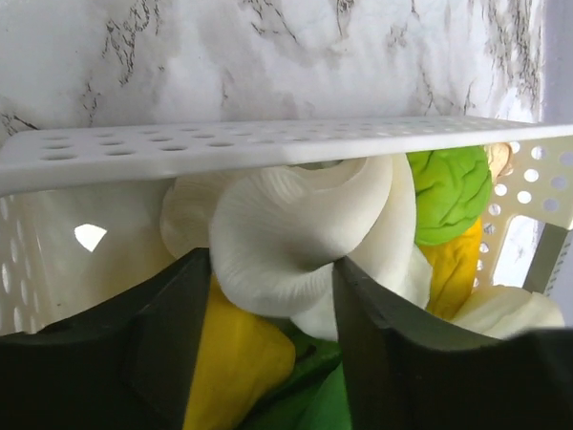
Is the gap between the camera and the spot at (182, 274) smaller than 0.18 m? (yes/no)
Yes

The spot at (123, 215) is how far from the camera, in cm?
16.3 cm

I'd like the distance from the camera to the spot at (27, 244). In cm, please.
14.1 cm

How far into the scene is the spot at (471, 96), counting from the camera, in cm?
26.4 cm

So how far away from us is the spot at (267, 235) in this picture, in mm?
130 mm

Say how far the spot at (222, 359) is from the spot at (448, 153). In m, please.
0.142 m

